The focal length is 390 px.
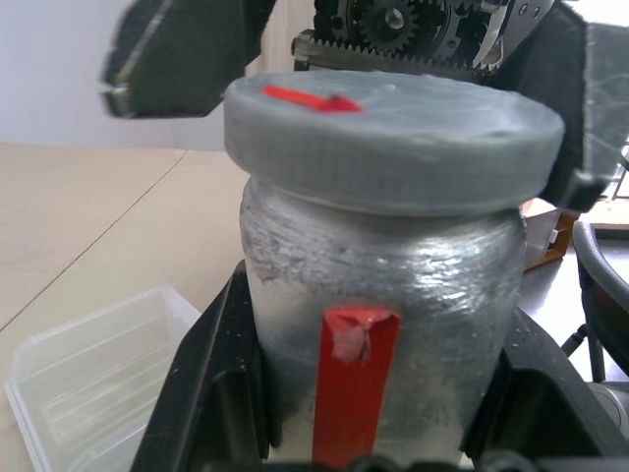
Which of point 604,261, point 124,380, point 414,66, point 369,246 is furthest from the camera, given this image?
point 604,261

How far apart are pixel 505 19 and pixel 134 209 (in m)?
0.485

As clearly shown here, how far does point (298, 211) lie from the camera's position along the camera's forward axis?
5.6cm

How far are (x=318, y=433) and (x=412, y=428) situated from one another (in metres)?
0.015

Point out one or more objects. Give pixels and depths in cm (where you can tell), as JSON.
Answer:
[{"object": "box", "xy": [93, 378], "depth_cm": 26.3}, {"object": "lid", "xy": [393, 122]}]

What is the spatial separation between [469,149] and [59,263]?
44.0 cm

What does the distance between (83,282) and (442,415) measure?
0.382m

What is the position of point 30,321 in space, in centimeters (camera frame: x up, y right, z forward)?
(-6.8, -23.1, 31.1)

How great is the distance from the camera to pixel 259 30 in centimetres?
10.4

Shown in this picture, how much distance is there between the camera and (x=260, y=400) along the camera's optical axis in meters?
0.063

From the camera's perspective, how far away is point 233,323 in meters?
0.066

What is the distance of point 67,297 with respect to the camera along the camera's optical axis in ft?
1.115

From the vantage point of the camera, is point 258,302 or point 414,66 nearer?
point 258,302

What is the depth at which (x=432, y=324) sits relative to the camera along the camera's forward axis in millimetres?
55

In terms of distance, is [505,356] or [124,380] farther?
[124,380]

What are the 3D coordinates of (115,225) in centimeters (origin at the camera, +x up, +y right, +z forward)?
(1.4, -23.7, 45.8)

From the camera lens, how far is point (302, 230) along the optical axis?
55 mm

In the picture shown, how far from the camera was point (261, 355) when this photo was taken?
0.064 m
